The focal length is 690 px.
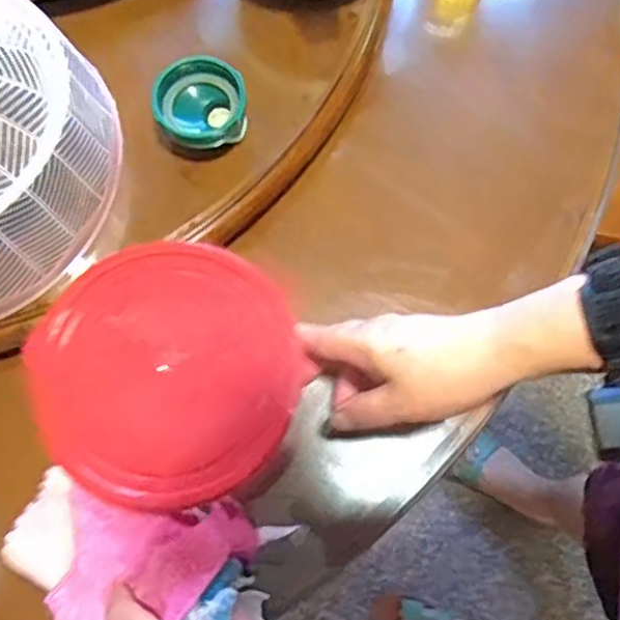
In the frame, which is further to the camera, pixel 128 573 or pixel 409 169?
pixel 409 169

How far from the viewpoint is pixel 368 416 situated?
0.405 m

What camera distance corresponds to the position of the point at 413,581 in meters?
1.166

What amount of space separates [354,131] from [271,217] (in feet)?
0.313

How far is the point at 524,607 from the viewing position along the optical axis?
116.3 centimetres

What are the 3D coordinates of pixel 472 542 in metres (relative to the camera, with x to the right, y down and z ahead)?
(0.277, 0.397, 1.187)

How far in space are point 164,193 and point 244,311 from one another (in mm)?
199

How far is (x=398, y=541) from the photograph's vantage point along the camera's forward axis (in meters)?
1.181

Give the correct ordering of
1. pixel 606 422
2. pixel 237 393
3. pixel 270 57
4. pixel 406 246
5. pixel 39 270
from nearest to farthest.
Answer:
pixel 606 422 → pixel 237 393 → pixel 39 270 → pixel 406 246 → pixel 270 57

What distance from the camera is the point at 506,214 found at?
536 millimetres

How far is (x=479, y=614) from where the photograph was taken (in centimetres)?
116.0

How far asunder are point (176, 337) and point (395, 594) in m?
0.906

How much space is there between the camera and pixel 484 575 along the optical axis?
1174mm

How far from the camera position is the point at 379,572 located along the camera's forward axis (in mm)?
1164

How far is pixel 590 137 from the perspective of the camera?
0.548 meters

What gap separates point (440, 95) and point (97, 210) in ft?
0.940

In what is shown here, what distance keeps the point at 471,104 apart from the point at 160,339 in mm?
325

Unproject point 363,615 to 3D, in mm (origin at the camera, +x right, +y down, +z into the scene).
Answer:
(89, 509, 1163)

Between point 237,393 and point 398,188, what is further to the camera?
point 398,188

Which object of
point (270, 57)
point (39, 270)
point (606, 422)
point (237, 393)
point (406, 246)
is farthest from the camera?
point (270, 57)

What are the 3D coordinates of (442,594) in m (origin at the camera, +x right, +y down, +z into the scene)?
(0.221, 0.476, 1.165)

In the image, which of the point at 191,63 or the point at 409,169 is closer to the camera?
the point at 191,63

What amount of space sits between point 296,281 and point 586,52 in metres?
0.304
